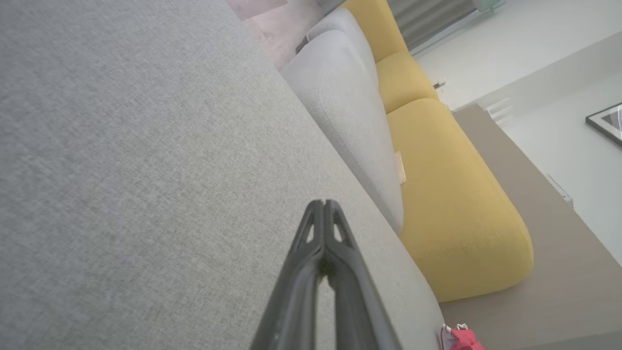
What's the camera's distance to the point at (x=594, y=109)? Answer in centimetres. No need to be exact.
145 centimetres.

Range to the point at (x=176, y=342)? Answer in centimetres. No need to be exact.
13 centimetres.

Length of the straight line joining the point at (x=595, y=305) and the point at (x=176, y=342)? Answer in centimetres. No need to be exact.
109 centimetres.

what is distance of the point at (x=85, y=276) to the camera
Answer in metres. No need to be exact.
0.11 metres.

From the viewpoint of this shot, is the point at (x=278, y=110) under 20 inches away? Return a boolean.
True

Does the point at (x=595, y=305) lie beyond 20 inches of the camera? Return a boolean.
True

